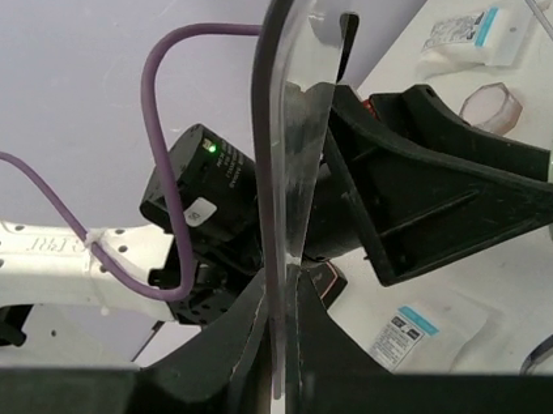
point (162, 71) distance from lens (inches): 32
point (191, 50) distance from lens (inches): 32
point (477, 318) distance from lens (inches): 19
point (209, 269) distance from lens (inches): 14
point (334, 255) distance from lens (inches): 13
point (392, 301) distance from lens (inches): 22
